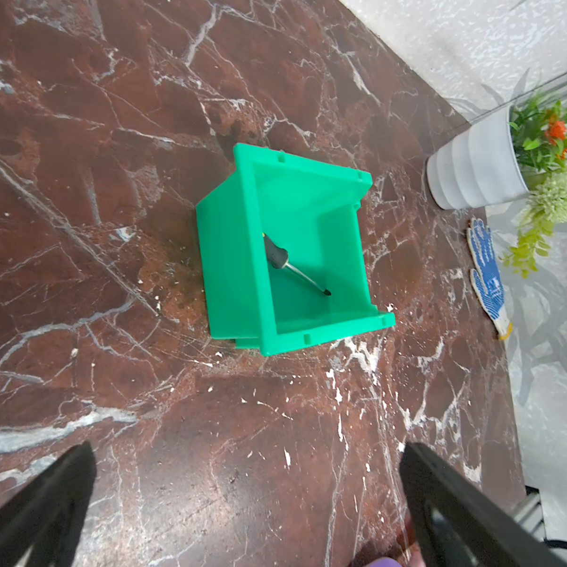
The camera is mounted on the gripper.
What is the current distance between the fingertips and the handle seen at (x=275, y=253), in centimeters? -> About 19.9 cm straight-line.
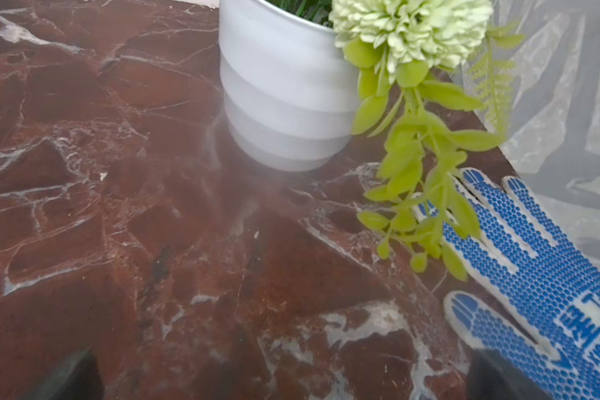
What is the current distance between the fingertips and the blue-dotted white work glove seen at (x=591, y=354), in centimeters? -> About 23.6 cm straight-line.
